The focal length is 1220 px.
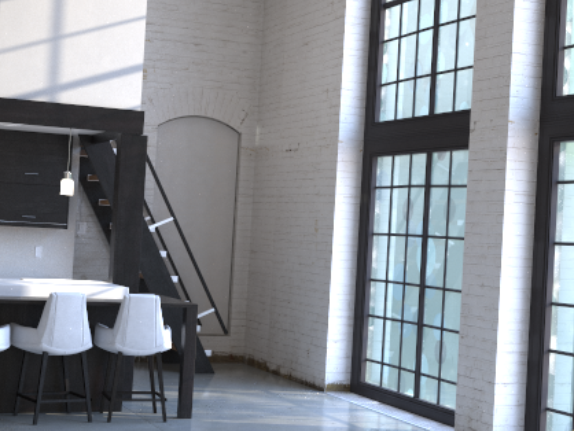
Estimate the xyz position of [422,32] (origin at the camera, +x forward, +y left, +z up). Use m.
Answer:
(10.54, -1.18, 1.60)

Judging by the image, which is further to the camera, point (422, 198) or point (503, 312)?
point (422, 198)

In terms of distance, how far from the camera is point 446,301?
985 centimetres

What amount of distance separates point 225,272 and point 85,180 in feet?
6.05

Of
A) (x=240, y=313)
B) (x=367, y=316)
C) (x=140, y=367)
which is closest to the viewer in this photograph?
(x=367, y=316)

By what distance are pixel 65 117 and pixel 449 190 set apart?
3162 millimetres

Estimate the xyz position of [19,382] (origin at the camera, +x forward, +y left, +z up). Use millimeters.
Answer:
(9176, 1951, -1225)

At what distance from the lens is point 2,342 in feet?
28.6

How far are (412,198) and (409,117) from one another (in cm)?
71

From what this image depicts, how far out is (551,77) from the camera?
27.8 ft

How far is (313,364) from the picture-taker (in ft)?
38.0

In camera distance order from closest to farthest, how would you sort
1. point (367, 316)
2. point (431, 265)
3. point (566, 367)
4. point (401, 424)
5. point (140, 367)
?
1. point (566, 367)
2. point (401, 424)
3. point (431, 265)
4. point (367, 316)
5. point (140, 367)

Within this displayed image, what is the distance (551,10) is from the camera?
28.0 ft

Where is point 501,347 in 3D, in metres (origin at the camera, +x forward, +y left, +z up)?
(8.49, -1.51, -0.93)

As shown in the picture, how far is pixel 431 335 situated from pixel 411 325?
1.27 feet

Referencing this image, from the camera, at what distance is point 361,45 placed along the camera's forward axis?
11391 millimetres

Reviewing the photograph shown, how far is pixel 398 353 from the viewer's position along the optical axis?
10614mm

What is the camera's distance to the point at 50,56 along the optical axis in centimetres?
995

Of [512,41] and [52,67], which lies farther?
[52,67]

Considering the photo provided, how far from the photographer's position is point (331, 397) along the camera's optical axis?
10934 millimetres

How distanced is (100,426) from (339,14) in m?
4.64

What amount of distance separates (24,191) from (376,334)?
3.65m

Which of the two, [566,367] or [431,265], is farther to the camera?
[431,265]
